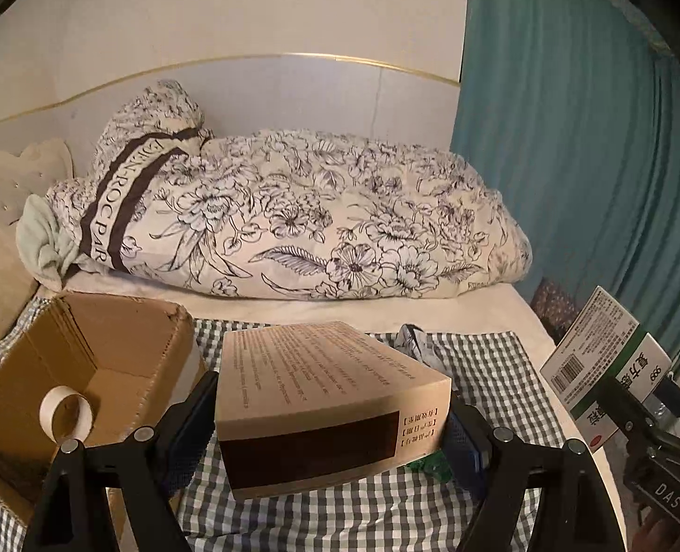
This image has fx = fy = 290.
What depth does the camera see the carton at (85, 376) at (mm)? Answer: 291 mm.
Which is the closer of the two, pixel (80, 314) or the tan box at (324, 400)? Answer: The tan box at (324, 400).
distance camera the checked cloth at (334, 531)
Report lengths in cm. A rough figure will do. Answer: 21 cm.
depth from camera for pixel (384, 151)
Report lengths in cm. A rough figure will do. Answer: 74 cm.
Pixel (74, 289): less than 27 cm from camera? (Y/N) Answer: N.
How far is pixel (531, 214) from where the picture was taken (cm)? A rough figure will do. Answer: 129 cm.
